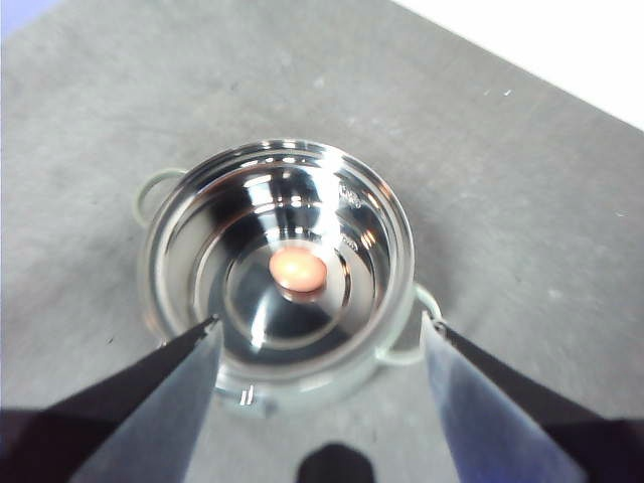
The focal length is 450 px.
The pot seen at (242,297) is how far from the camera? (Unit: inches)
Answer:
17.8in
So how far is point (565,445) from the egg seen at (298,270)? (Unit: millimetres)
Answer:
368mm
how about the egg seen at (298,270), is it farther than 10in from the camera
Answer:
yes
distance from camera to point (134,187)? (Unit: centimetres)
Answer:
56.6cm
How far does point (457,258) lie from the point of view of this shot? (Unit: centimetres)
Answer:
52.0cm
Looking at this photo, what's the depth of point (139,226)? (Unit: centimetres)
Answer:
54.5cm
